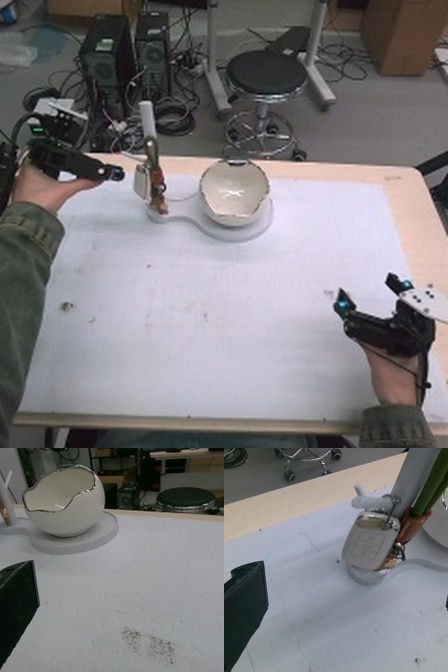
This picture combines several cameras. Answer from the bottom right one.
For this image, determine the depth of pixel (295, 626). (in cm) A rough figure will do.
24

Say the depth of the white key fob near (369, 543). (in cm) A rough figure will do.
18

Give me the depth of pixel (270, 619). (in cm) A rough figure will do.
24

Calculate the distance from the white key fob near (369, 543) to pixel (270, 619). (in cm) A rough figure will do.
15

